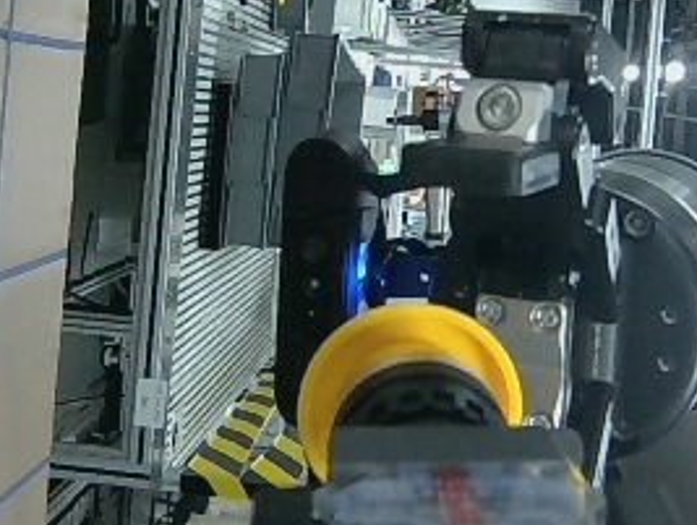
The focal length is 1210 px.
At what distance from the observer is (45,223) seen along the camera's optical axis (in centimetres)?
133.6

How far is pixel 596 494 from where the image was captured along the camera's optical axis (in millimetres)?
144

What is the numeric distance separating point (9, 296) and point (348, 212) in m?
0.975

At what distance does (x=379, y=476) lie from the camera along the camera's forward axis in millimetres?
151

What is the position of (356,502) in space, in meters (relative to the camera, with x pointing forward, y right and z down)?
(0.146, 0.001, 0.028)

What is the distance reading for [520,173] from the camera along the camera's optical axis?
19.8 cm

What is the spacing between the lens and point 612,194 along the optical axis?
0.299 meters

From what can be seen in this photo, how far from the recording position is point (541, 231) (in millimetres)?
253

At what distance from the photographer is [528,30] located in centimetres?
23.2

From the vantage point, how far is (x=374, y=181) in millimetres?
340

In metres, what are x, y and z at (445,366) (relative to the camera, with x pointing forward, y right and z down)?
(0.188, 0.015, 0.016)

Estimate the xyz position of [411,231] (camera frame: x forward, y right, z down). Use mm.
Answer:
(409, 21, -11)

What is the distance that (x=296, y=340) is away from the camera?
356 millimetres
